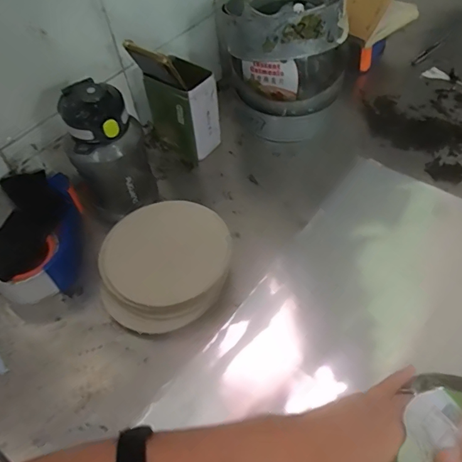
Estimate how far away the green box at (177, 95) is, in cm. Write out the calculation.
Endpoints: (152, 51), (195, 164)
Physical size ≈ 17.9 cm
Size in pixels = √((195 - 152)² + (164 - 51)²) = 121 px
Focal length ≈ 460 px
Distance from the camera = focal length · physical size / size in pixels = 460 · 17.9 / 121 = 68.0 cm
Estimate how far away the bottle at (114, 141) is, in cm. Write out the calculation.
Endpoints: (75, 83), (138, 208)
Physical size ≈ 17.5 cm
Size in pixels = √((138 - 75)² + (208 - 83)²) = 140 px
Distance from the camera = focal length · physical size / size in pixels = 460 · 17.5 / 140 = 57.5 cm
